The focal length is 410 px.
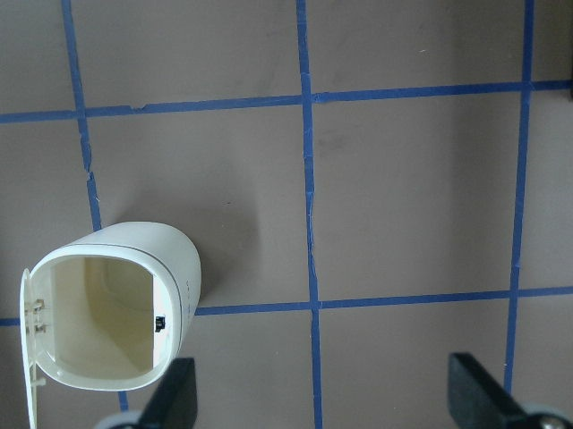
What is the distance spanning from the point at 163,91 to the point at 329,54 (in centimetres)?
17.9

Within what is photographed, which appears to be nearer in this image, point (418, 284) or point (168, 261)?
point (168, 261)

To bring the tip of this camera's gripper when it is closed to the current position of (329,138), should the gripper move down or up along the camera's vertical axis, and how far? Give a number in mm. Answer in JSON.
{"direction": "up", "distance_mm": 141}

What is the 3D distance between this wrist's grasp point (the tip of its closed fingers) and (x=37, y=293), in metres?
0.280

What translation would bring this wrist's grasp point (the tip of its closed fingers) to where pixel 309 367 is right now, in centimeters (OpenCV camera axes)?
(1.1, 13.2, 34.9)

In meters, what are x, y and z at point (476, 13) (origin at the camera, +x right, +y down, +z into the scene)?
(0.192, -0.206, 0.427)

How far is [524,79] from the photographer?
442mm

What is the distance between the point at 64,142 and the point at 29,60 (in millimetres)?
89

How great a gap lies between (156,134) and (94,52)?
0.337ft

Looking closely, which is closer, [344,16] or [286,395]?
[344,16]

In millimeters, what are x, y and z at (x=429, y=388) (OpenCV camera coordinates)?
(172, 222, 517)

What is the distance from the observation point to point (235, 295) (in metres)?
0.488

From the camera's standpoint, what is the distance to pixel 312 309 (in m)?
0.493

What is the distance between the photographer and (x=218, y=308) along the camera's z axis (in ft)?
1.610

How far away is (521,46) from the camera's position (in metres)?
0.434

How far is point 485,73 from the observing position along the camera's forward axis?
44.0cm

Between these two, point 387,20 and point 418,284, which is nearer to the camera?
point 387,20

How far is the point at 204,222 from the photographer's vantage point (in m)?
0.469

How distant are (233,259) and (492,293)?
0.310 meters

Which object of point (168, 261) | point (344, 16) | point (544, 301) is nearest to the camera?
point (168, 261)

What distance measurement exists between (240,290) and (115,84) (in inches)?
10.43

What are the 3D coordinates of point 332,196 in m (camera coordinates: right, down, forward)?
(0.046, -0.018, 0.466)

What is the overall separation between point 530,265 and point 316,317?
0.259 metres

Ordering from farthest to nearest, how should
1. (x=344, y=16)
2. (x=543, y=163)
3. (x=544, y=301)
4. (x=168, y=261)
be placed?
(x=544, y=301), (x=543, y=163), (x=344, y=16), (x=168, y=261)

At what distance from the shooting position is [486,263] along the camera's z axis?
1.587 ft

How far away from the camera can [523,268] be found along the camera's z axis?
485 mm

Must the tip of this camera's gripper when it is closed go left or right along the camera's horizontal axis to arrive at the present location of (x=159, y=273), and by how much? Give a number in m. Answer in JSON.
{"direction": "left", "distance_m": 0.120}
